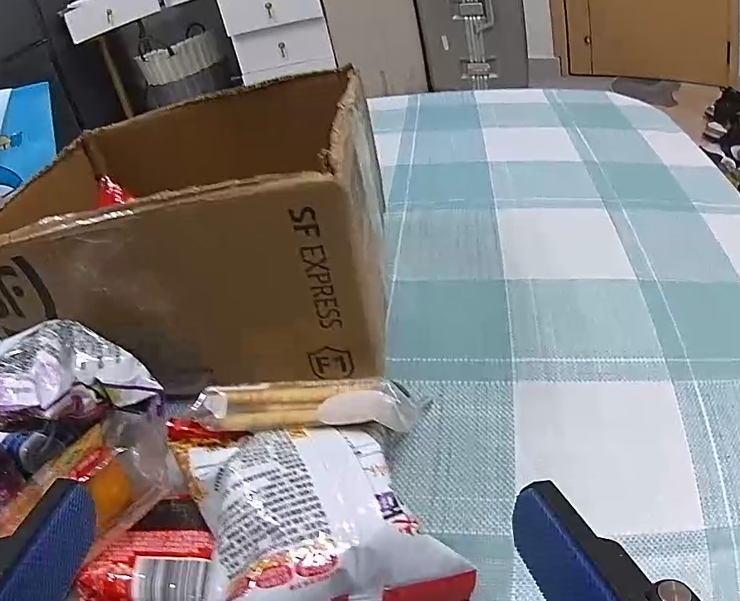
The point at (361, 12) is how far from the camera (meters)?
2.083
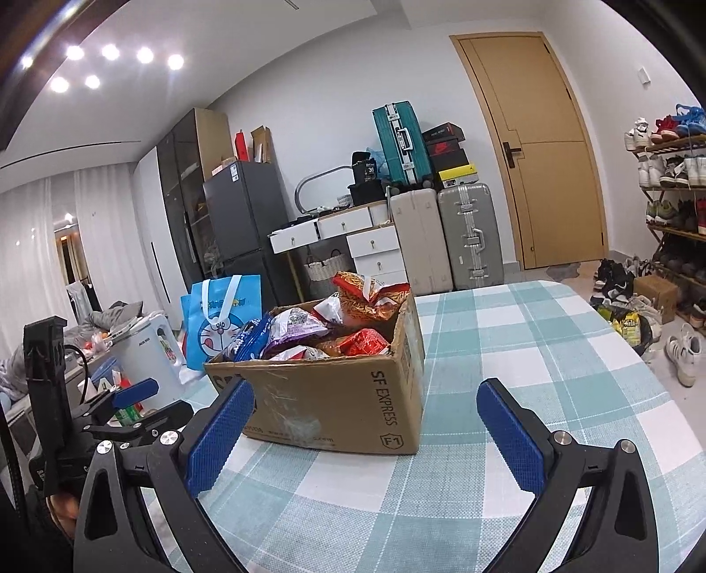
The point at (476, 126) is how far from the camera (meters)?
2.347
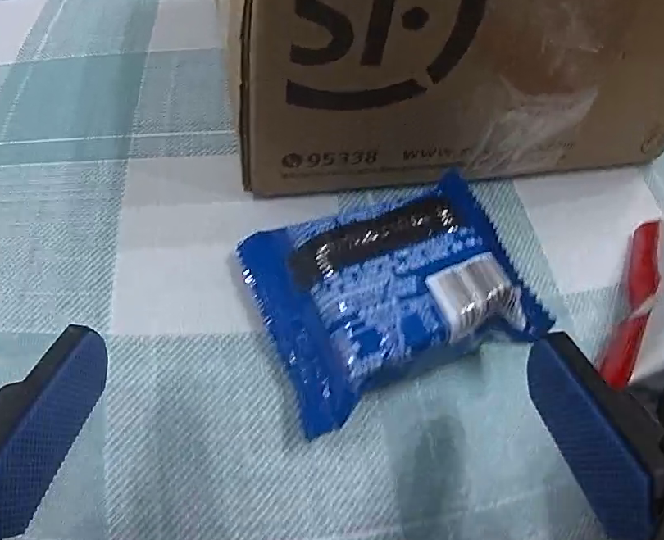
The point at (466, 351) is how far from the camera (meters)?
0.180
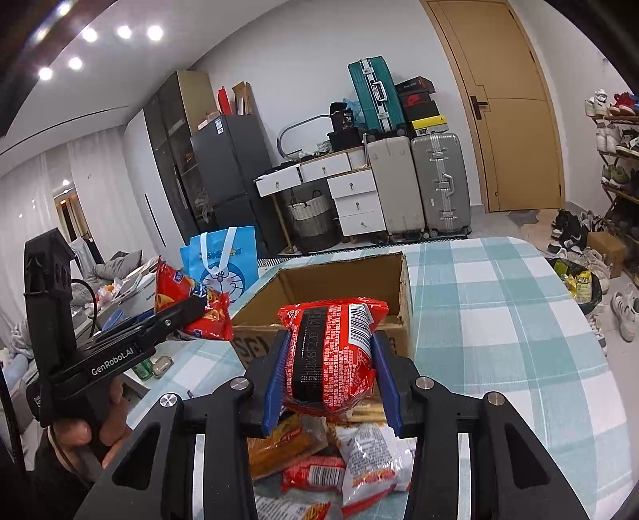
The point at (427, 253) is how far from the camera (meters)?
0.582
